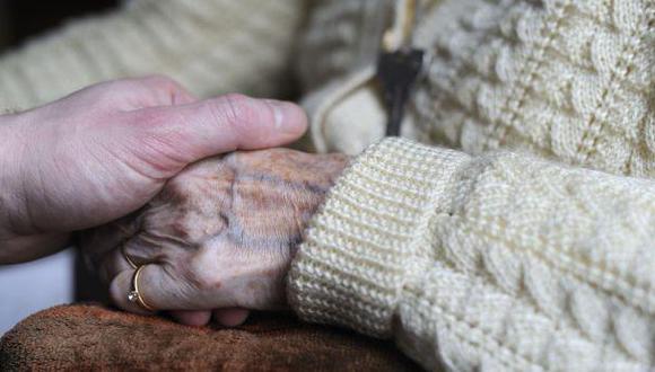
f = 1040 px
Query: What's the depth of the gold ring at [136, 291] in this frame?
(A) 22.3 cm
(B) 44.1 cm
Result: B
